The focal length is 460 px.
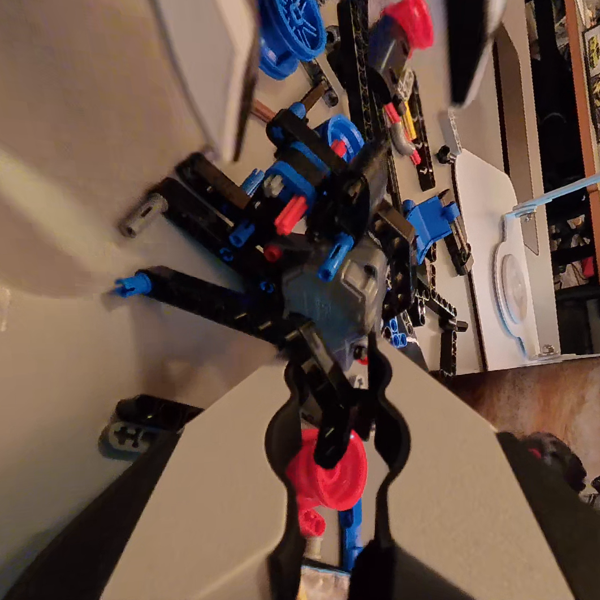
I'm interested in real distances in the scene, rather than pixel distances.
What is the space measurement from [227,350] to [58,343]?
0.054 meters

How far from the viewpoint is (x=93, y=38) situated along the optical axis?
0.507 ft

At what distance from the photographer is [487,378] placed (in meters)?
0.274

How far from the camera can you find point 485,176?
423mm

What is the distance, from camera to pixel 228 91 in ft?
0.376

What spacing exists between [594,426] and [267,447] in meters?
0.225

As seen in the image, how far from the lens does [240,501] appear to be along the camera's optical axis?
0.241 ft

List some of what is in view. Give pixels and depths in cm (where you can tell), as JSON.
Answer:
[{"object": "red wheel hub", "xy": [328, 475]}, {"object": "long black beam", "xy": [208, 296], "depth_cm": 14.4}]

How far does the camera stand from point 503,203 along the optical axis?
1.485 ft

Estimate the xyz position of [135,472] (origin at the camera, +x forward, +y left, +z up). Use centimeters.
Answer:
(8.2, 3.0, -3.3)

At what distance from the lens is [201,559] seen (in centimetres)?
6.4

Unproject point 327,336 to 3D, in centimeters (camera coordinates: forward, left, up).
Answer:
(13.1, -0.8, -1.2)

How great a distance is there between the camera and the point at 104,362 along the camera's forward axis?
0.424ft
